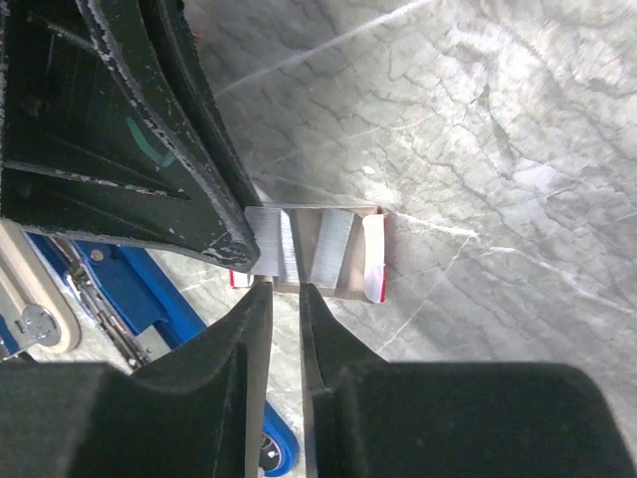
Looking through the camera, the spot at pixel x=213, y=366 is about 8 centimetres away.
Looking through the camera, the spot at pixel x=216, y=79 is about 17 centimetres away.
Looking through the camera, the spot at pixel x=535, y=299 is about 17 centimetres away.
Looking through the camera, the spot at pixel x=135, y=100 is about 10 centimetres away.
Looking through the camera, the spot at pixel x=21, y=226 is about 12 centimetres away.
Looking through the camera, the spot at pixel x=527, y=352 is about 17 centimetres away.
